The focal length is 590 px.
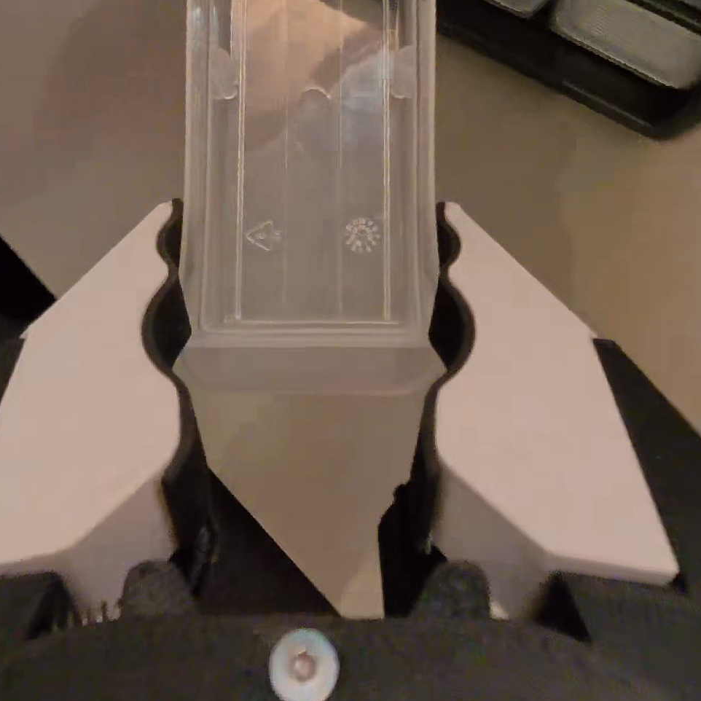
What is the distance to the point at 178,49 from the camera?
254 mm

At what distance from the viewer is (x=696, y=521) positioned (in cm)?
7.2

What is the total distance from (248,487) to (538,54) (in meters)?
0.218

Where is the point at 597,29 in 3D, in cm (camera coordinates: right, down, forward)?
(8.7, -11.4, 19.8)

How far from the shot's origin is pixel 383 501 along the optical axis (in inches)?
10.18

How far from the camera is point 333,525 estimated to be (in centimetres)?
26.0

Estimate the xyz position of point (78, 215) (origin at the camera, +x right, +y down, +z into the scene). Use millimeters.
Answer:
(-126, -63, 256)

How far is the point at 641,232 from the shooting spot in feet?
0.826

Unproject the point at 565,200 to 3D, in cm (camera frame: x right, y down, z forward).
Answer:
(9.2, -6.7, 25.2)

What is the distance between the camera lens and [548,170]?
0.825 feet

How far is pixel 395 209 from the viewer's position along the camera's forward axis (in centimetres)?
15.7

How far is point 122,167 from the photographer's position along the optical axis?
0.254 m

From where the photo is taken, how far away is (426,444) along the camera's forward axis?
83 mm
